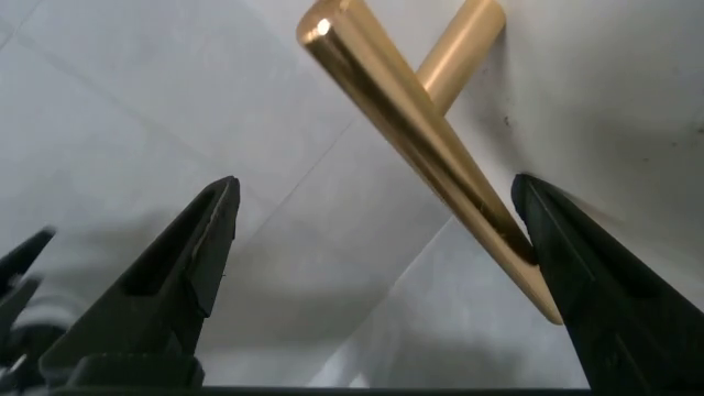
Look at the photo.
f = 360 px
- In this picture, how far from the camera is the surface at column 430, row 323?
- 30.0 inches
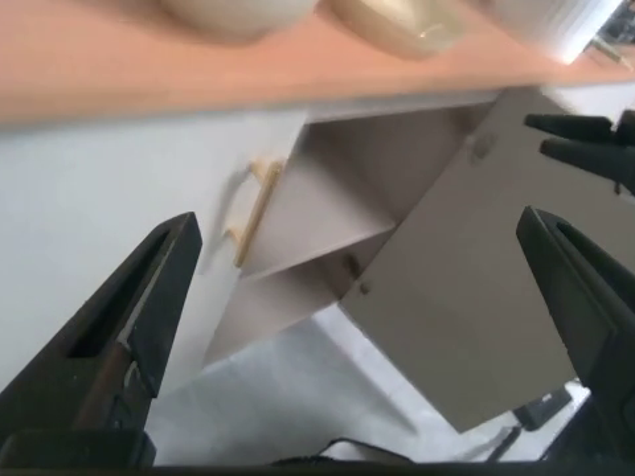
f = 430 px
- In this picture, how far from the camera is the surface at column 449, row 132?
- 27.3 inches
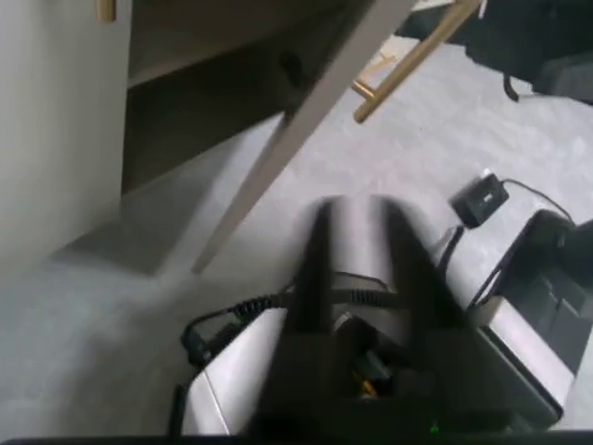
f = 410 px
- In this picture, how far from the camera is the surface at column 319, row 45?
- 26.6 inches
